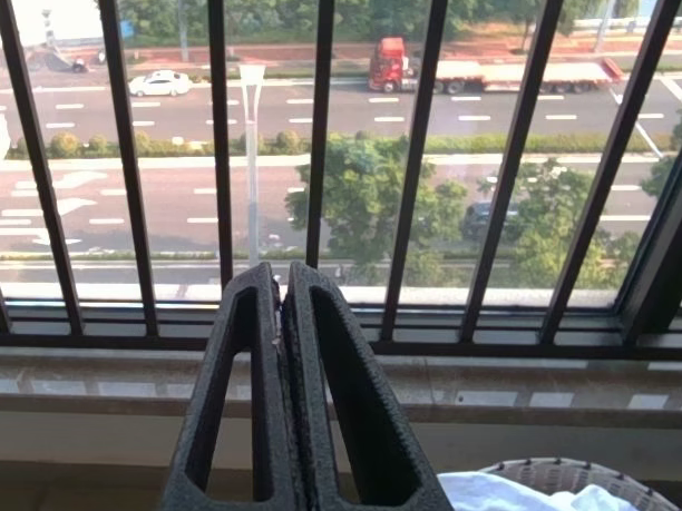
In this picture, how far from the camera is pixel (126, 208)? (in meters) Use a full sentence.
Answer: Pixel (126, 208) is at a depth of 1.053m.
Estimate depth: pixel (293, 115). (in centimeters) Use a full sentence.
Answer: Pixel (293, 115) lies at roughly 96.2cm from the camera.
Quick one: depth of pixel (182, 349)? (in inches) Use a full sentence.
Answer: Pixel (182, 349) appears at a camera distance of 46.5in.
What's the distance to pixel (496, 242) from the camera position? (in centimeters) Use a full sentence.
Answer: Pixel (496, 242) sits 108.6cm from the camera.
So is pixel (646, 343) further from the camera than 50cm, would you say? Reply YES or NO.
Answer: YES
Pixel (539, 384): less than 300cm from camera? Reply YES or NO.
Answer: YES
